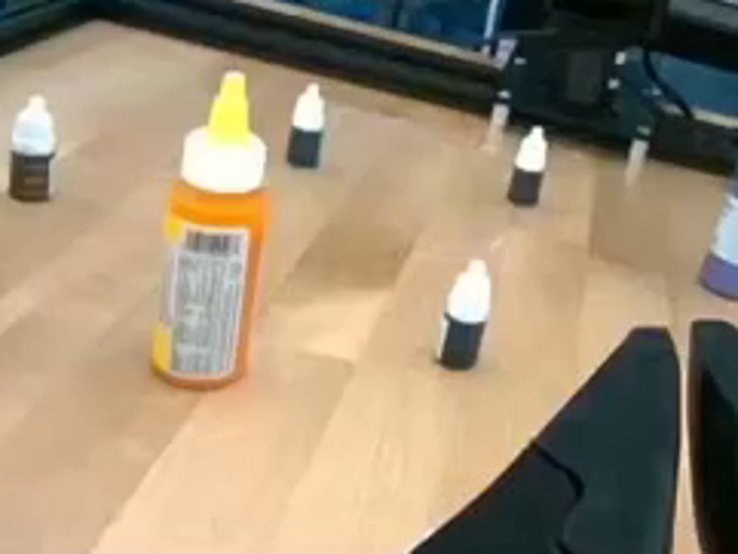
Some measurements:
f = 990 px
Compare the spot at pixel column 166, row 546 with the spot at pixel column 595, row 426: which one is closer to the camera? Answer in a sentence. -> For the spot at pixel column 166, row 546 versus the spot at pixel column 595, row 426, closer to the camera is the spot at pixel column 595, row 426.
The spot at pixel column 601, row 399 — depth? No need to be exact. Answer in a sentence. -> By my estimate, the spot at pixel column 601, row 399 is 3 inches from the camera.
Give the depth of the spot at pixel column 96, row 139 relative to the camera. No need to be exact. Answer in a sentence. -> In this image, the depth of the spot at pixel column 96, row 139 is roughly 23 inches.
